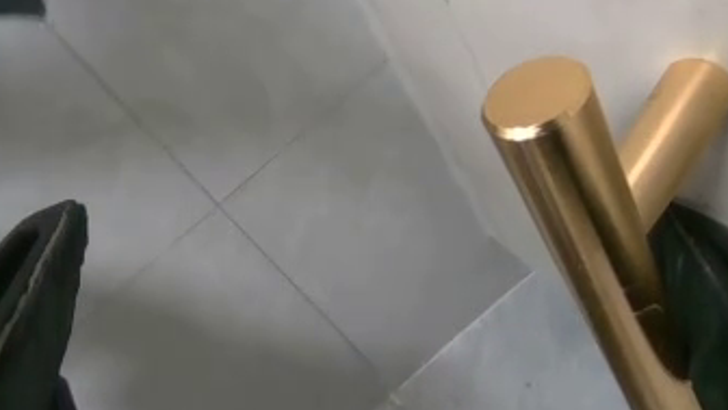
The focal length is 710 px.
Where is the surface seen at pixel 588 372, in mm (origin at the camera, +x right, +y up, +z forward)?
(251, -188, 805)

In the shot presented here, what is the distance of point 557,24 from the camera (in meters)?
0.39

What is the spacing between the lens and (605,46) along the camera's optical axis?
1.160ft

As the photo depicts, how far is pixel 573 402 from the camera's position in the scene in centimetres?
79.4

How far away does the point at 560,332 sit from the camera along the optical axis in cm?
84.7

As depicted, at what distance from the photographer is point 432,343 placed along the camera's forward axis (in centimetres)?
86.9

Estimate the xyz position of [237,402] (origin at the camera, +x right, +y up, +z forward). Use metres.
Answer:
(-0.147, -0.229, 0.800)

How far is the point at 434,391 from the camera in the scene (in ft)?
2.94

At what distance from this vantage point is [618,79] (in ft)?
1.18

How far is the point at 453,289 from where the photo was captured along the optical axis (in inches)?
33.21

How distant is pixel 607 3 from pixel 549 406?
0.58 m

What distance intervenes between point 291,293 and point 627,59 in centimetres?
49.7

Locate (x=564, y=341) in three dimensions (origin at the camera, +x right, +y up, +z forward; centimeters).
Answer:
(23.2, -16.0, 83.6)

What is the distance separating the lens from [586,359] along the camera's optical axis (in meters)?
0.82
